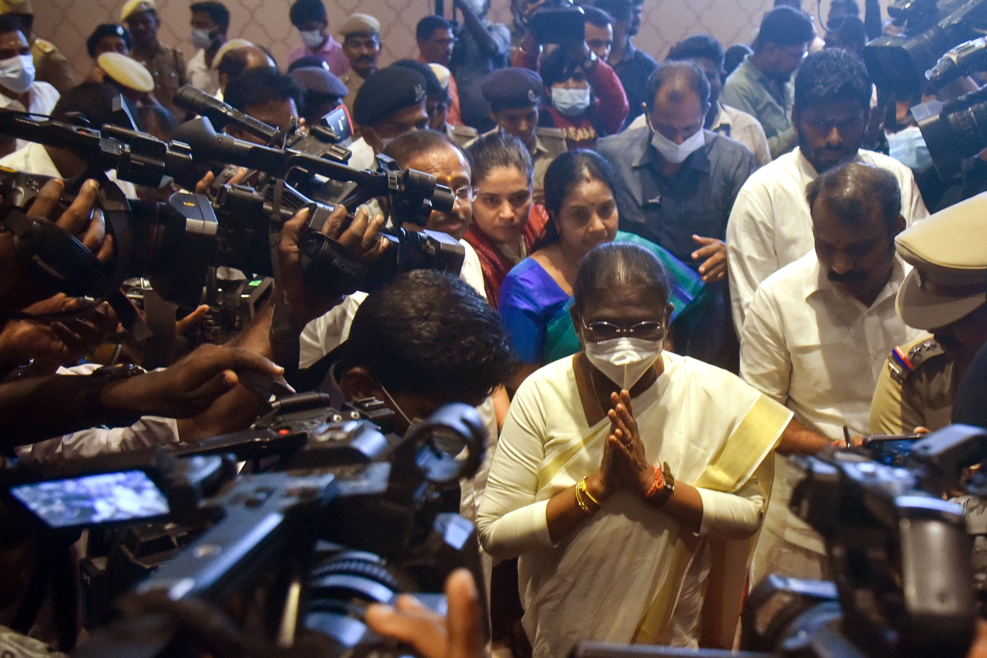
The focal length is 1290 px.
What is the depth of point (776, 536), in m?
2.040
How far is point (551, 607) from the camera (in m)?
1.782
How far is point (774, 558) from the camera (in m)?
2.034
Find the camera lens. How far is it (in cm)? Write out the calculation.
Position in the image: (346, 593)
Edge pixels: (312, 629), (379, 559)
Span in pixels = sqrt((379 - 312)^2 + (629 - 559)^2) = 97 px
Physical span ≈ 7.7 cm
Distance from the camera = focal length * physical span / span in pixels = 1290 * 7.7 / 97 = 102.4 cm
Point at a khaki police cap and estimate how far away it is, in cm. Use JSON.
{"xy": [960, 253], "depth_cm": 178.7}
